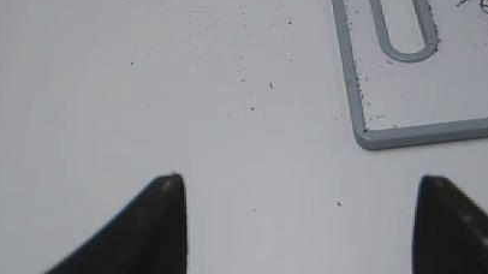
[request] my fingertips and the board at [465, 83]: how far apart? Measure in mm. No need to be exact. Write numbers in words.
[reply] Two hundred eighty-nine millimetres.
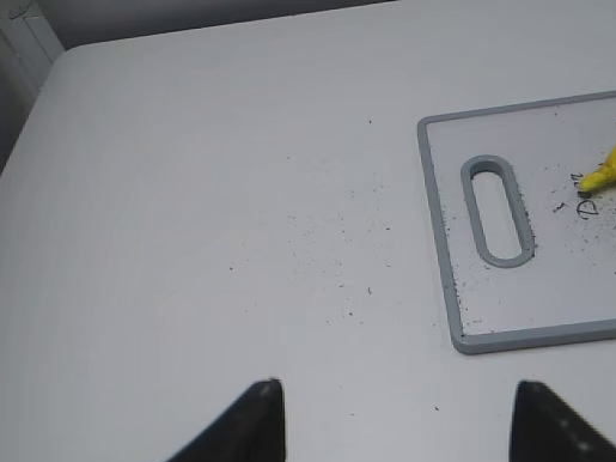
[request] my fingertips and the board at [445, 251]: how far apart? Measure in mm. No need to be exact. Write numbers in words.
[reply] Three hundred two millimetres.
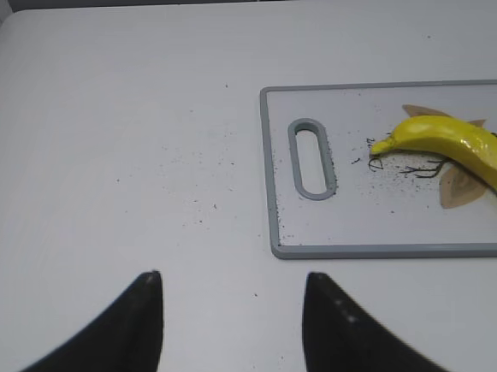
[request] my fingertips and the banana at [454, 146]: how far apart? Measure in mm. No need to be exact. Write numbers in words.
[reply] Three hundred sixty-eight millimetres.
